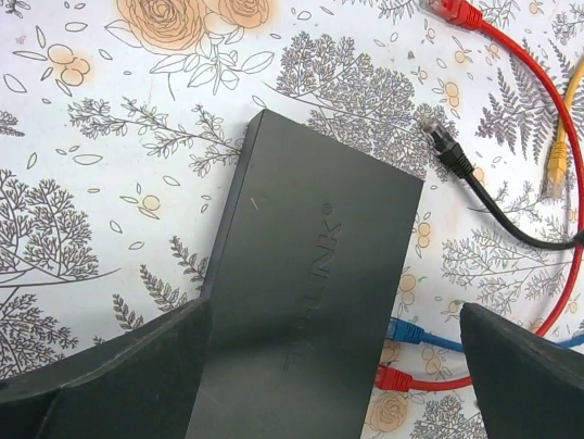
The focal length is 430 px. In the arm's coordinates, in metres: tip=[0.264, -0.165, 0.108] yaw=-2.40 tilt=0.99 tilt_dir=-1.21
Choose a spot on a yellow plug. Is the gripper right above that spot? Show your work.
Yellow plug: at (556, 171)
Spot straight below the gripper: (270, 299)
Error right in the image ≈ 0.227 m
Error up in the image ≈ 0.088 m
Image right, in the arm's axes = (cos(yaw), sin(yaw)) = (cos(-2.40), sin(-2.40)) = (-0.737, -0.675)
Image up, in the arm's axes = (-sin(yaw), cos(yaw)) = (0.675, -0.737)
Move = error right × image right + error up × image up = 0.227 × (-0.737, -0.675) + 0.088 × (0.675, -0.737) = (-0.108, -0.218) m
New position = tip + move = (0.264, -0.165) + (-0.108, -0.218) = (0.156, -0.383) m
Length of the move = √((-0.108)² + (-0.218)²) = 0.243 m
Lined up (within 0.02 m)? 0.243 ≥ 0.02, so no
